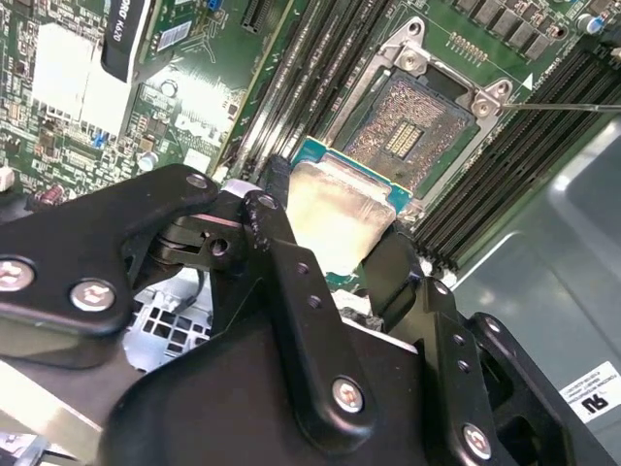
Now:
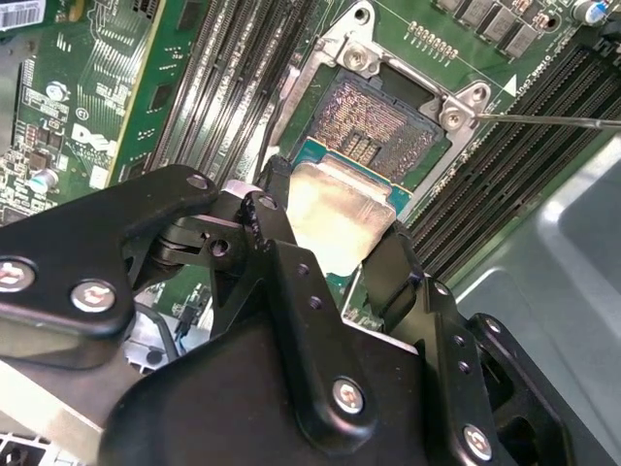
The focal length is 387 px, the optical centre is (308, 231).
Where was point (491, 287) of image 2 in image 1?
[510, 248]
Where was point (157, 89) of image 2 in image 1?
[261, 85]
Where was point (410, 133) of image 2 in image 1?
[448, 120]
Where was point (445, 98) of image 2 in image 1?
[477, 92]
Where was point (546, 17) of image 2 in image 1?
[557, 29]
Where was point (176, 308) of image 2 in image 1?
hidden
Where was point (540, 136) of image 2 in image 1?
[552, 121]
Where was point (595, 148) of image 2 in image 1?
[595, 131]
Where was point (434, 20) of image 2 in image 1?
[470, 31]
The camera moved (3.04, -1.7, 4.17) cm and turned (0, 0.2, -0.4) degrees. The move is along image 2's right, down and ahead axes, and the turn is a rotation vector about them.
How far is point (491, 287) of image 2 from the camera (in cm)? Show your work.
In image 1: (510, 248)
Lens distortion: small
Without the rotation = (510, 248) rotated by (0, -0.2, 0.4) degrees = (508, 249)
Shift in y = 249 − 287 = -38 px
Pixels from centre = 249 − 231 = 18 px
Depth = (focal length × move down − pixels from centre × move ahead) ÷ shift = (387 × (-1.7) − 18 × 4.17) ÷ (-38) = (-657.9 − 75.06) ÷ (-38) = -732.96 ÷ (-38) = 19.3 cm
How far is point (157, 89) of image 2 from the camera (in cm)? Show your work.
In image 1: (261, 85)
Lens distortion: small
Without the rotation = (261, 85) rotated by (0, -0.2, 0.4) degrees = (261, 85)
Shift in x = 261 − 157 = 104 px
Pixels from centre = 261 − 308 = -47 px
Depth = (focal length × move right − pixels from centre × move ahead) ÷ shift = (387 × 3.04 − (-47) × 4.17) ÷ 104 = (1176.48 − (-195.99)) ÷ 104 = 1372.47 ÷ 104 = 13.2 cm
